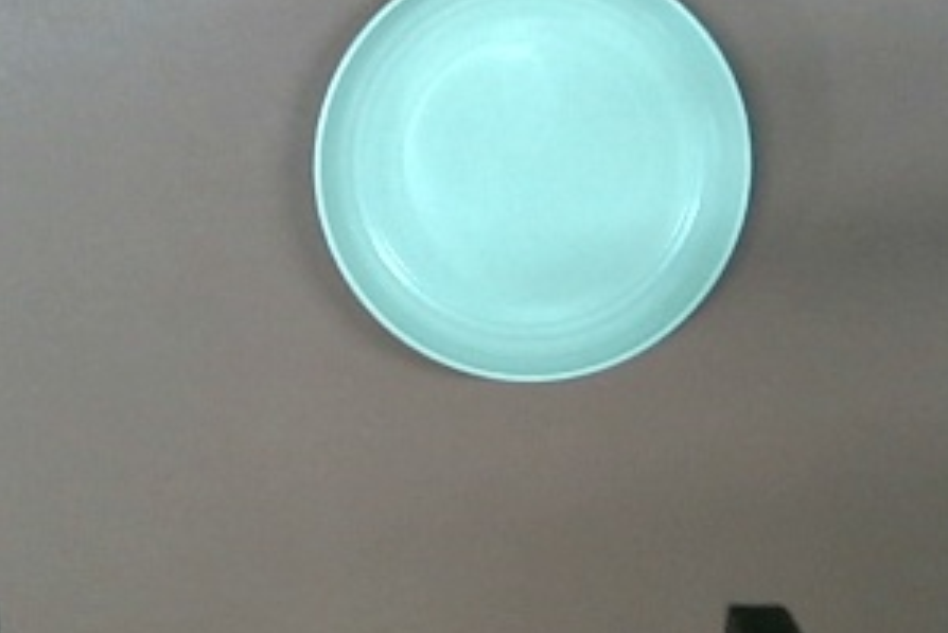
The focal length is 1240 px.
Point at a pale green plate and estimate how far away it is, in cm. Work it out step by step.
Location: (532, 132)
Endpoints: (316, 165), (749, 165)
Size in the image = 749 - 316 = 433 px
Actual size ≈ 18.4 cm
Depth = focal length · actual size / size in the image = 1240 · 18.4 / 433 = 52.7 cm
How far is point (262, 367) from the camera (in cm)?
55.7
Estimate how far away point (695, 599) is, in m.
0.580
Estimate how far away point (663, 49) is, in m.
0.523
